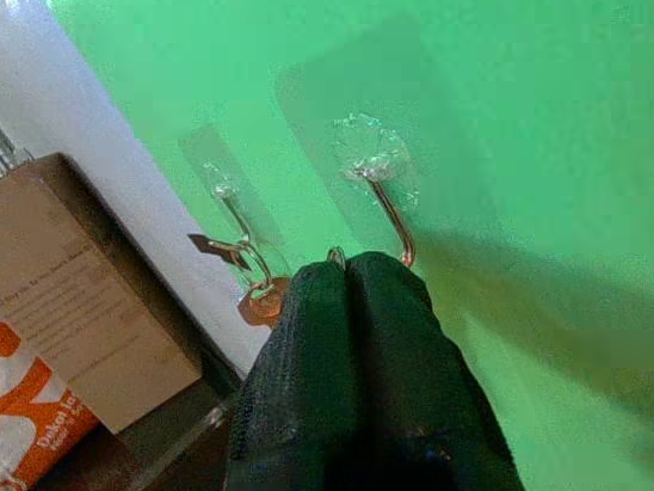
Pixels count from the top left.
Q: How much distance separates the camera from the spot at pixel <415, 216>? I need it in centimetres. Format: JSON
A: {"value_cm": 10.7}
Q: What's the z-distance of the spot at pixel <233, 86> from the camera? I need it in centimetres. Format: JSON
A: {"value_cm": 13.0}
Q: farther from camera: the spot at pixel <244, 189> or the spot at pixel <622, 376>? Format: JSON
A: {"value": "spot at pixel <244, 189>"}
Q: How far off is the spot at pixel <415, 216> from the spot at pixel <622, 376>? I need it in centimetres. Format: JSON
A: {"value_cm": 4.8}
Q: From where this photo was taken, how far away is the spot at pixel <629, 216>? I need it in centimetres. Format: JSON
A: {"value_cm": 7.0}
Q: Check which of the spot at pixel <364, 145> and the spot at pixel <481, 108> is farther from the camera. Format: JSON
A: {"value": "spot at pixel <364, 145>"}
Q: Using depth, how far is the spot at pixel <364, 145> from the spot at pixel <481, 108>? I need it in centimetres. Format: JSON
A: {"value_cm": 3.1}
